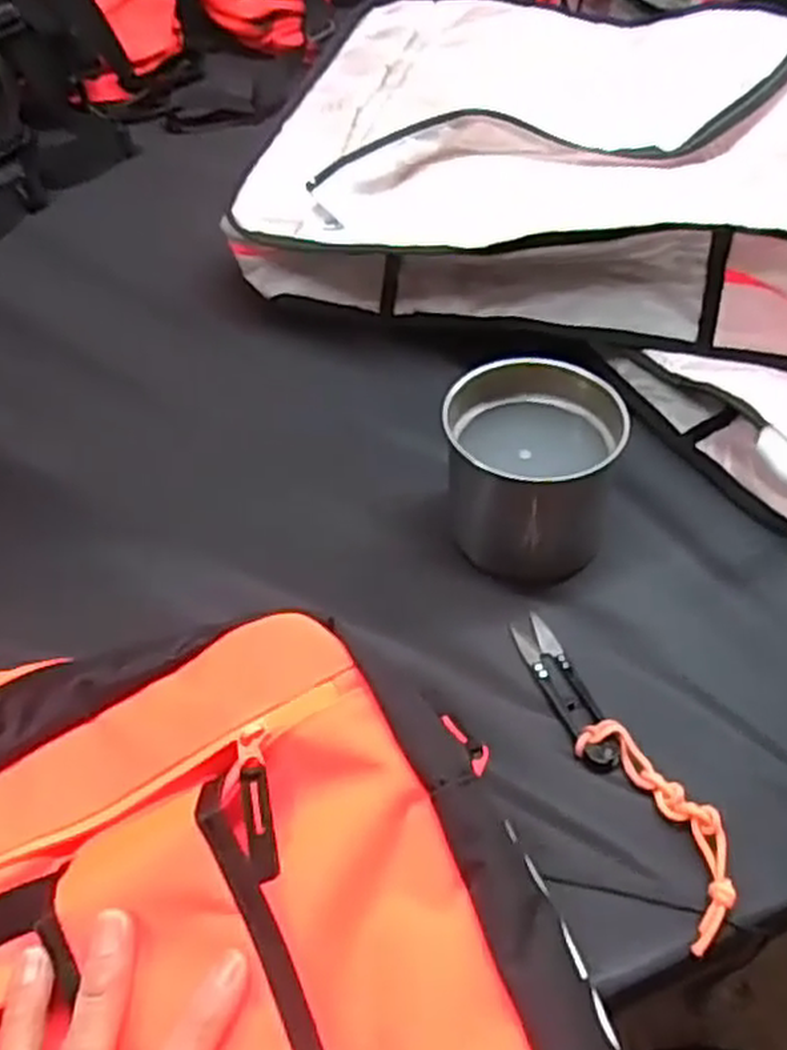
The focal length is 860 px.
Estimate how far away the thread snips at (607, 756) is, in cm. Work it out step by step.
Opposite edges: (532, 612), (719, 931)
Actual span ≈ 18.9 cm
Span in pixels = sqrt((719 - 532)^2 + (931 - 612)^2) = 370 px
Distance = focal length * actual span / span in pixels = 860 * 18.9 / 370 = 43.9 cm
